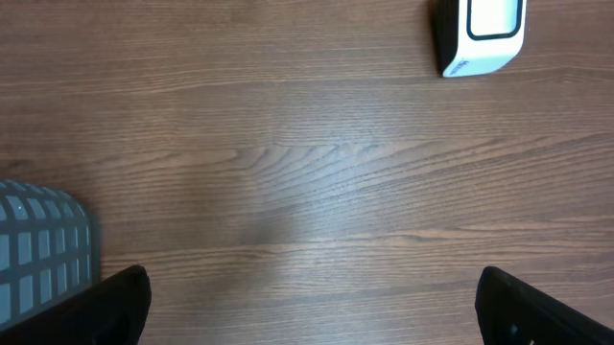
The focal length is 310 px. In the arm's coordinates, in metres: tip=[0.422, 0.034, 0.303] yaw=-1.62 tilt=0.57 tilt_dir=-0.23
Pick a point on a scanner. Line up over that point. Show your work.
Scanner: pixel (480, 34)
Where the gripper would land: (280, 224)
Error right in the picture ≈ 0.238 m
Error up in the picture ≈ 0.233 m
Picture right, in the arm's axes = (cos(yaw), sin(yaw)) = (cos(-1.62), sin(-1.62)) = (-0.049, -0.999)
Picture up, in the arm's axes = (-sin(yaw), cos(yaw)) = (0.999, -0.049)
Move = error right * picture right + error up * picture up = 0.238 * (-0.049, -0.999) + 0.233 * (0.999, -0.049) = (0.221, -0.249) m
Target = tip + move = (0.422, 0.034) + (0.221, -0.249) = (0.643, -0.215) m
Distance to move = sqrt(0.221^2 + (-0.249)^2) = 0.333 m
Lined up before moving (within 0.02 m)? 0.333 >= 0.02, so no
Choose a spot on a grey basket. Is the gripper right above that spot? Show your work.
Grey basket: pixel (39, 250)
Where the gripper would land: (280, 224)
Error right in the picture ≈ -0.209 m
Error up in the picture ≈ -0.015 m
Picture right, in the arm's axes = (cos(yaw), sin(yaw)) = (cos(-1.62), sin(-1.62)) = (-0.049, -0.999)
Picture up, in the arm's axes = (-sin(yaw), cos(yaw)) = (0.999, -0.049)
Move = error right * picture right + error up * picture up = -0.209 * (-0.049, -0.999) + (-0.015) * (0.999, -0.049) = (-0.005, 0.210) m
Target = tip + move = (0.422, 0.034) + (-0.005, 0.210) = (0.417, 0.244) m
Distance to move = sqrt((-0.005)^2 + 0.210^2) = 0.210 m
Lined up (within 0.02 m)? 0.210 >= 0.02, so no
